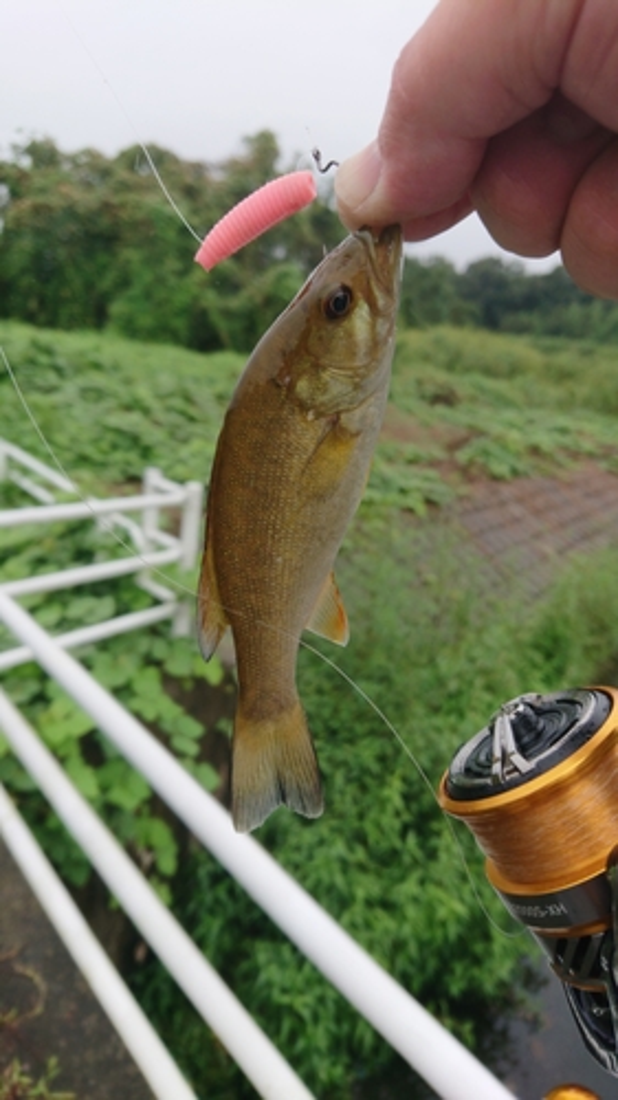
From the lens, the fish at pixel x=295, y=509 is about 26.9 centimetres away.
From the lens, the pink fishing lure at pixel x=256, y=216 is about 25.5 centimetres away.
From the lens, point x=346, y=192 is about 33.6 centimetres away.
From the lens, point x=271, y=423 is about 26.4 centimetres away.
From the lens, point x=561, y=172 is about 37.4 centimetres away.
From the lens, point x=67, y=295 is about 38.9 centimetres away.
